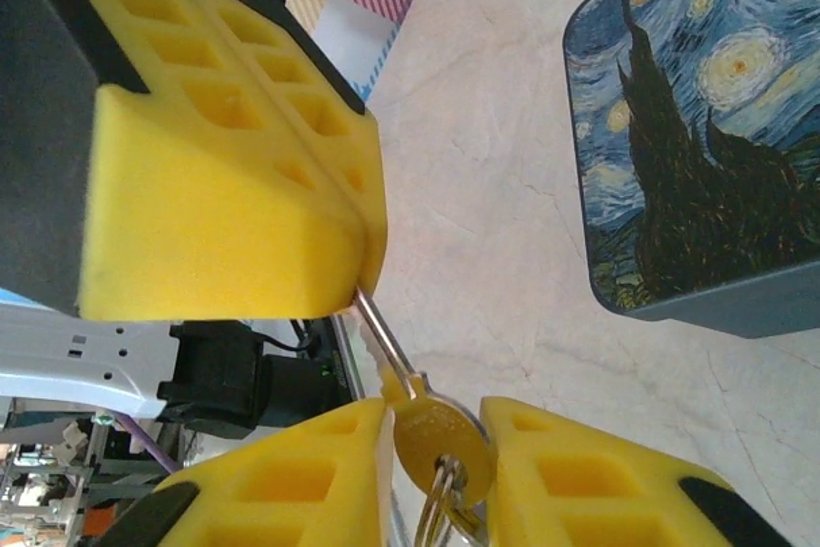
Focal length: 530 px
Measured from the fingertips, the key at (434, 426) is 2 centimetres away.
